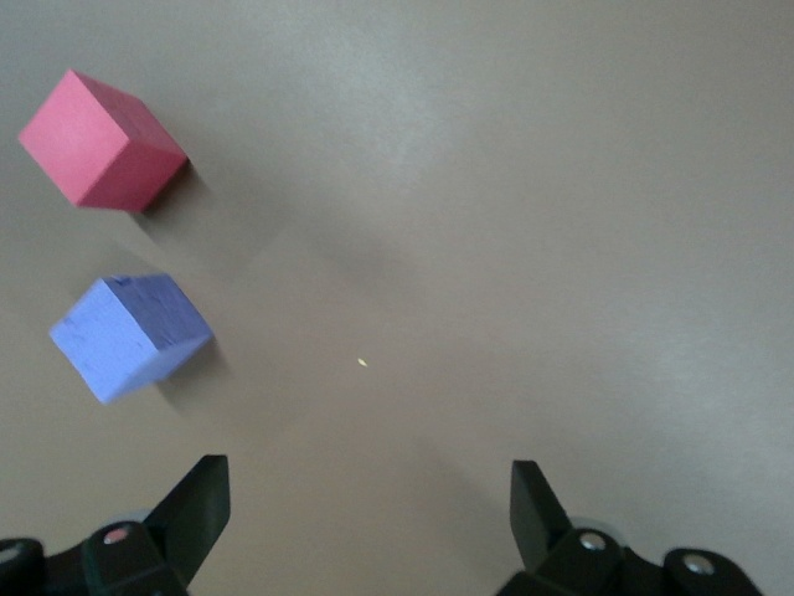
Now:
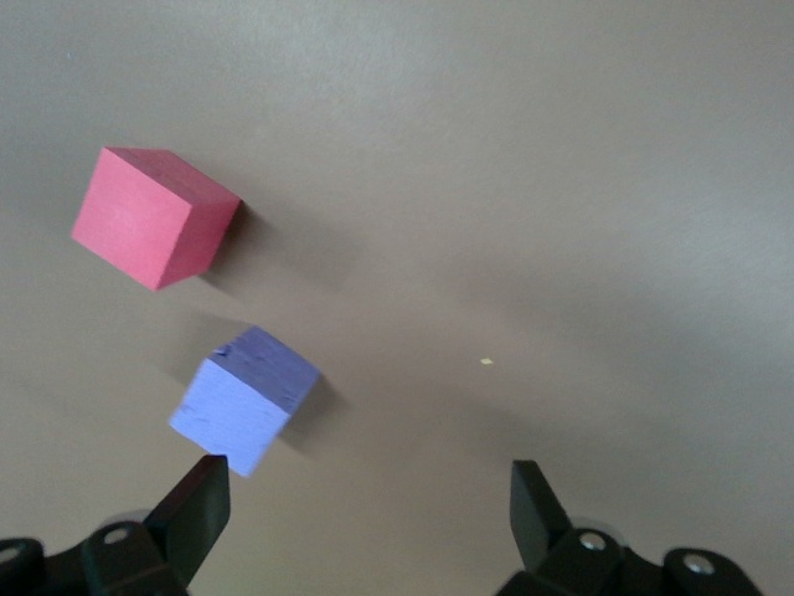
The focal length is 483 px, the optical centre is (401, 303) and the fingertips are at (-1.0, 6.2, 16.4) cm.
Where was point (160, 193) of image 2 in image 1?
[106, 121]
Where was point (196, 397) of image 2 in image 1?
[81, 314]
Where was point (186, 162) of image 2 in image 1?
[151, 112]
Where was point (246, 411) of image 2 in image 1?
[121, 338]
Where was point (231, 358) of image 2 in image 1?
[126, 288]
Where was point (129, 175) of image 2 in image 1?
[84, 99]
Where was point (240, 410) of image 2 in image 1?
[116, 335]
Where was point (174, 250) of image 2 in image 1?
[104, 173]
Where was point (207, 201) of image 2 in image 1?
[149, 143]
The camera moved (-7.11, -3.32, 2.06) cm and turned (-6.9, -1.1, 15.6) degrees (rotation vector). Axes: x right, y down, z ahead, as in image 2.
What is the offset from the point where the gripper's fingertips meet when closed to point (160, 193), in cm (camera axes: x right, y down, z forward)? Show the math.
Same point in image 1: (106, 121)
Lens distortion: small
Corrected for the turn = (106, 121) rotated by (6.9, 1.1, -15.6) degrees = (59, 145)
Shift in x = 59 - 160 = -101 px
Pixels from centre = 59 - 401 = -342 px
Depth = (focal length · move right - pixels from centre · move ahead) / shift = (483 · (-7.11) - (-342) · 2.06) / (-101) = (-3434.13 - (-704.52)) / (-101) = -2729.61 / (-101) = 27.0 cm
Right of the camera = (x - centre x) · depth / focal length = (160 - 401) · 27.0 / 483 = -13.5 cm
Down from the camera = (y - centre y) · depth / focal length = (193 - 303) · 27.0 / 483 = -6.1 cm
Offset = (right, down, depth) - fingertips = (-13.5, -6.1, 27.0) - (-1.0, 6.2, 16.4) = (-12.5, -12.3, 10.6) cm
Between the fingers? no
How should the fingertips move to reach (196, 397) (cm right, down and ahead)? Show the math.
Same point in image 1: (81, 314)
Lens distortion: small
Corrected for the turn = (81, 314) rotated by (6.9, 1.1, -15.6) degrees = (103, 340)
Shift in x = 103 - 196 = -93 px
Pixels from centre = 103 - 401 = -298 px
Depth = (focal length · move right - pixels from centre · move ahead) / shift = (483 · (-7.11) - (-298) · 2.06) / (-93) = (-3434.13 - (-613.88)) / (-93) = -2820.25 / (-93) = 30.3 cm
Right of the camera = (x - centre x) · depth / focal length = (196 - 401) · 30.3 / 483 = -12.9 cm
Down from the camera = (y - centre y) · depth / focal length = (397 - 303) · 30.3 / 483 = 5.9 cm
Offset = (right, down, depth) - fingertips = (-12.9, 5.9, 30.3) - (-1.0, 6.2, 16.4) = (-11.9, -0.3, 13.9) cm
Between the fingers? no
